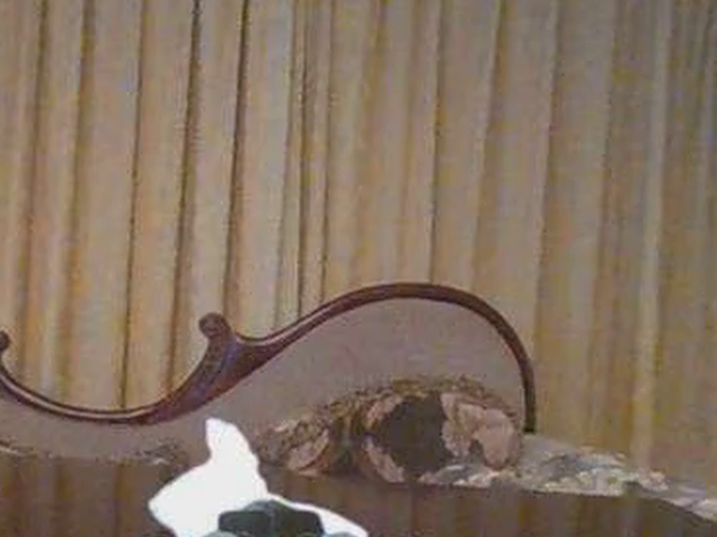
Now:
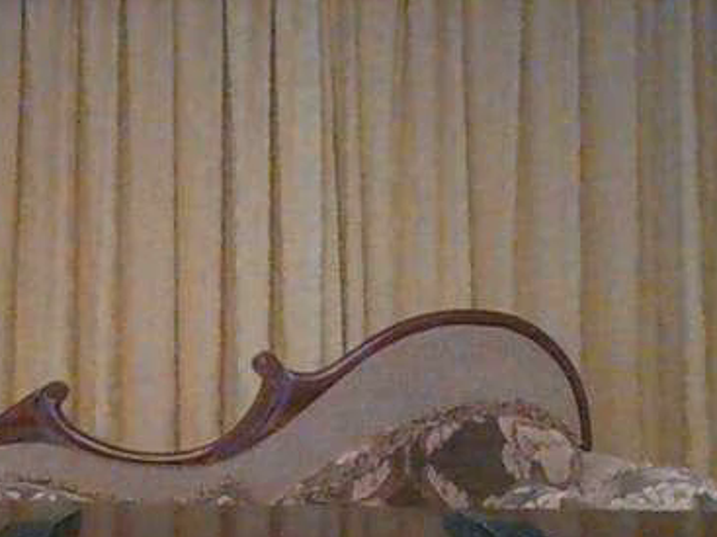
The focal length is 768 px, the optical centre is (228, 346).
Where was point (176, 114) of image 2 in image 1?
[142, 63]
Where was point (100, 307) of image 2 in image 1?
[51, 258]
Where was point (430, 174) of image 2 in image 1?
[397, 145]
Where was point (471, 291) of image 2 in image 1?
[429, 266]
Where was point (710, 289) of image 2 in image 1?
[665, 281]
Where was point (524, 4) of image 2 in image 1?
out of view
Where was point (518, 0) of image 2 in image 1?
out of view
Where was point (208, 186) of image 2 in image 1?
[169, 141]
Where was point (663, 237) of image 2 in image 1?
[624, 225]
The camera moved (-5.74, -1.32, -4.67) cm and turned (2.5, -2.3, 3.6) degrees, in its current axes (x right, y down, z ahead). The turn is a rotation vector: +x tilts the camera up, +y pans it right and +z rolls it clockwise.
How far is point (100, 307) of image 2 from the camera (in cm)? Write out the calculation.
Match in image 1: (51, 258)
Lens distortion: small
Without the rotation = (51, 258) rotated by (-2.5, 2.3, -3.6) degrees = (80, 303)
Shift in x = 80 - 100 = -20 px
Pixels from centre = 80 - 228 = -148 px
Depth = (focal length * move right - pixels from centre * move ahead) / shift = (768 * (-5.74) - (-148) * (-4.67)) / (-20) = (-4408.32 - 691.16) / (-20) = -5099.48 / (-20) = 255.0 cm
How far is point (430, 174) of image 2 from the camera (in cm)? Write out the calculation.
Match in image 1: (397, 145)
Lens distortion: small
Without the rotation = (397, 145) rotated by (-2.5, 2.3, -3.6) degrees = (416, 168)
Shift in x = 416 - 430 = -14 px
Pixels from centre = 416 - 228 = 188 px
Depth = (focal length * move right - pixels from centre * move ahead) / shift = (768 * (-5.74) - 188 * (-4.67)) / (-14) = (-4408.32 - (-877.96)) / (-14) = -3530.36 / (-14) = 252.2 cm
